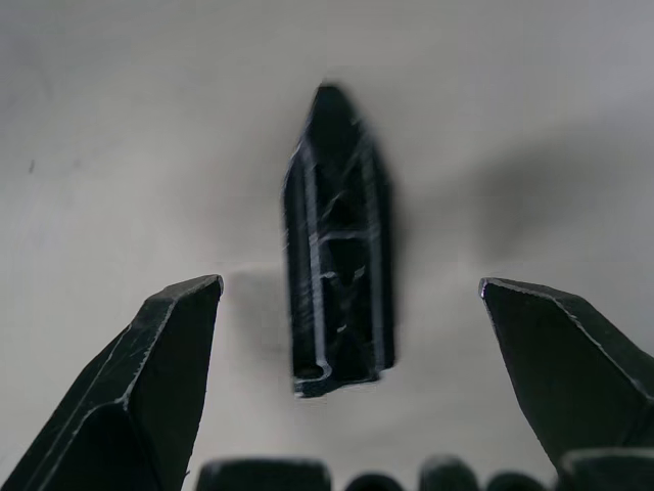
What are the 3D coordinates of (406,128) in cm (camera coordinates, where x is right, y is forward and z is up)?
(1.9, 9.8, 2.8)

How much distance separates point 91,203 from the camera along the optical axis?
0.102 metres

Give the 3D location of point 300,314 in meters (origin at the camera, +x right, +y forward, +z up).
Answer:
(-0.007, 0.101, -0.018)

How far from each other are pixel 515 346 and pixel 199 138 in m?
0.089

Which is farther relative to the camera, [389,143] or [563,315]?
[389,143]

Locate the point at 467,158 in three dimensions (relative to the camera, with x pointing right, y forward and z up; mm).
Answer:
(34, 99, 21)

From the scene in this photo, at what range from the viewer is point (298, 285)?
0.101 m

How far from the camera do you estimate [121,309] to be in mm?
103

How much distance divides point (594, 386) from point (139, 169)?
0.107 m

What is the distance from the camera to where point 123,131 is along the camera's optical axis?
0.100 m

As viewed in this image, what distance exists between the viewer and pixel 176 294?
3.26 inches

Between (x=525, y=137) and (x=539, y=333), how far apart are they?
1.94 inches

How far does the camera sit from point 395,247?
100mm

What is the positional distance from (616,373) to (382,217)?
0.183 ft

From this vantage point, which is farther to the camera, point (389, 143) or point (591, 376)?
point (389, 143)

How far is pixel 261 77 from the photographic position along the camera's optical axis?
0.317ft

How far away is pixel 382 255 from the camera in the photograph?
100mm

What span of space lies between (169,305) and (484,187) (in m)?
0.078

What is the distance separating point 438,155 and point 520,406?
60 millimetres

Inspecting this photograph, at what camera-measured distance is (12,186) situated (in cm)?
10.1

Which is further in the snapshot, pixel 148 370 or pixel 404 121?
pixel 404 121
